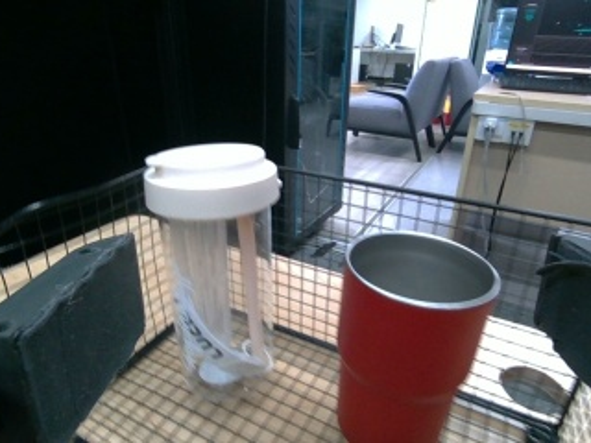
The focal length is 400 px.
which farther the point at 119,102 or the point at 152,386: point at 119,102
depth of the tumbler at 412,336 (centimetres): 20.1
point-to-point distance the point at 349,264–the tumbler at 412,336 (centimetres): 5.0
